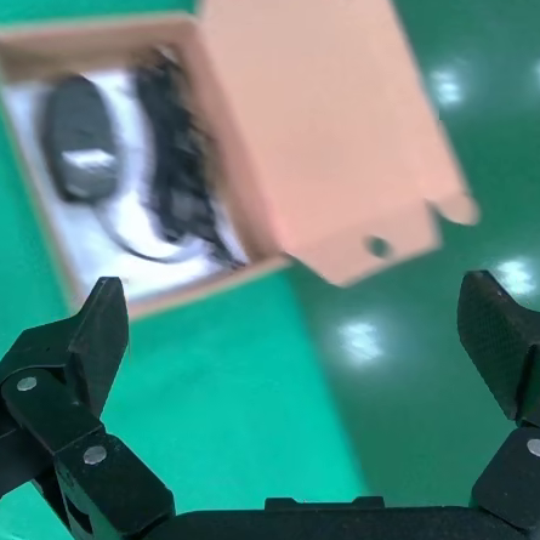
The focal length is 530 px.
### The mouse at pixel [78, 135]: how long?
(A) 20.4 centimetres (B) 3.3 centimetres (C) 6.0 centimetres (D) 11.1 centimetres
D

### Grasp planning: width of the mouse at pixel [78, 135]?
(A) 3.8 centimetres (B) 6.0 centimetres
B

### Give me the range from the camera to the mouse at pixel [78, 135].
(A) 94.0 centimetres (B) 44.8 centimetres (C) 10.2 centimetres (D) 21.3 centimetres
B

